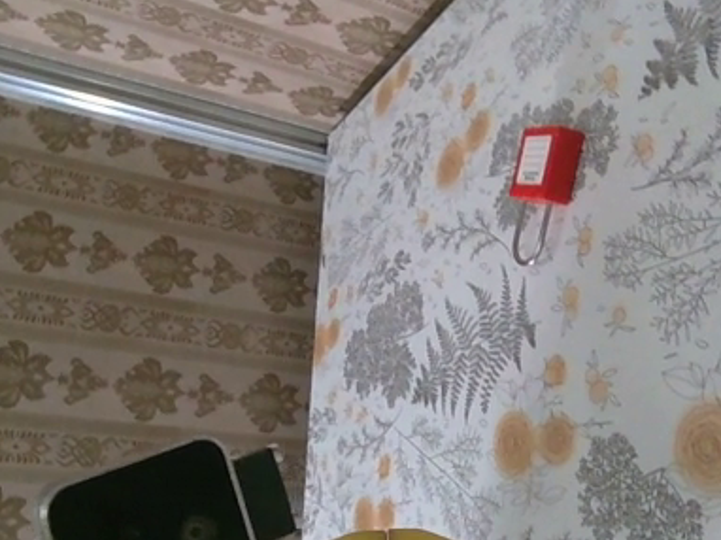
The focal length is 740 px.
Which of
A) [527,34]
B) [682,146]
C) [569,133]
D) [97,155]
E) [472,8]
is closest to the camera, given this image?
[682,146]

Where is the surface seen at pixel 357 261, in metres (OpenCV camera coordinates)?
(-0.002, -0.008, 0.732)

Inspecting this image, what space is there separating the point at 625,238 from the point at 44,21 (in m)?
0.634

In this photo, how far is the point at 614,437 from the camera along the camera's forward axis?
377 millimetres

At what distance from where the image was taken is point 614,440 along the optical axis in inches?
14.83

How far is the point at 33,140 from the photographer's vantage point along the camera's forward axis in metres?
0.816

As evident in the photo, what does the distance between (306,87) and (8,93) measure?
324mm

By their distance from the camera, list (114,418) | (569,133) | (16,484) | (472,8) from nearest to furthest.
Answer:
(569,133) → (472,8) → (16,484) → (114,418)

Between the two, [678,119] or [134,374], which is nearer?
[678,119]

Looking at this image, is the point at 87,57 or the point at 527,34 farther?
the point at 87,57

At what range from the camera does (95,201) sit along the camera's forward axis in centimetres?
82.7

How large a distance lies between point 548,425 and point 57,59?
67.2cm

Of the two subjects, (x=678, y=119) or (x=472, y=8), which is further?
(x=472, y=8)

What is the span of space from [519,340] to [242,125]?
53.9cm

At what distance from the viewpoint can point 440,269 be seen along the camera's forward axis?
578 millimetres

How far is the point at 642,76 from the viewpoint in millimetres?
407

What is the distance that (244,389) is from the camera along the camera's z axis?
2.761 feet

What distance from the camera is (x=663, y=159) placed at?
382mm

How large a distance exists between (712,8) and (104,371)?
0.657 m

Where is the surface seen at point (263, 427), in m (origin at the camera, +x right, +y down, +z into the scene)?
(-0.110, 0.180, 0.839)

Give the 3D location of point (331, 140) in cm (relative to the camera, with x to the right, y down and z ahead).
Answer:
(-3.4, -15.1, 87.0)

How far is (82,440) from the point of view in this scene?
2.481ft

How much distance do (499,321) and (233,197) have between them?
1.616 feet
